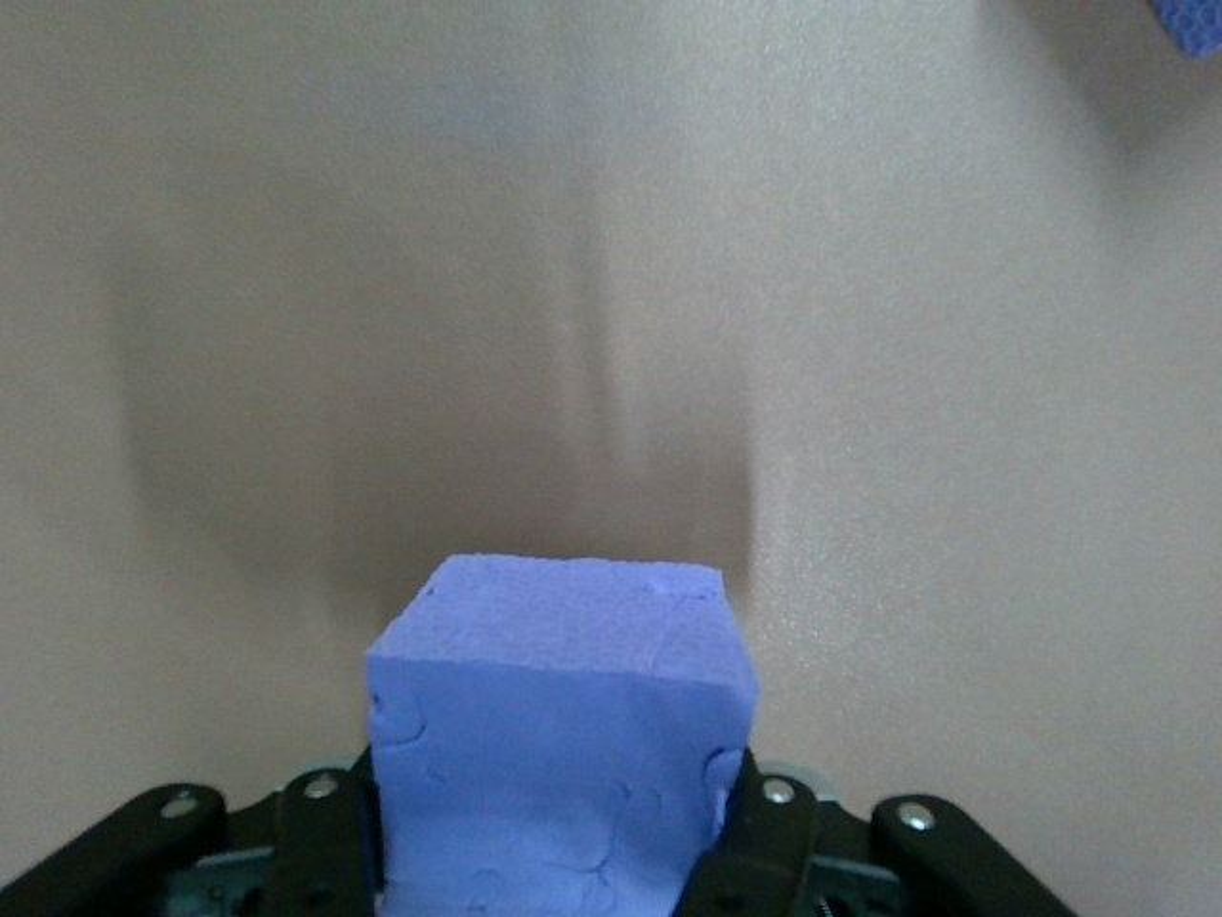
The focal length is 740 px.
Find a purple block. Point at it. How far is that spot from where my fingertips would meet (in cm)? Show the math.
Where the fingertips would meet: pixel (570, 746), depth ≈ 16.4 cm
Purple block: pixel (562, 711), depth ≈ 10.7 cm
Forward = object depth − fingertip depth = 10.7 − 16.4 = -5.7 cm
Right of the fingertips ≈ 0.2 cm
Down from the fingertips ≈ -2.7 cm
Total distance = √(forward² + right² + down²) = √((-5.7)² + 0.2² + (-2.7)²) = 6.3 cm
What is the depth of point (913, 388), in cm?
16.9
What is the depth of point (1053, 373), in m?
0.17
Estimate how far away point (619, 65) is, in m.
0.16
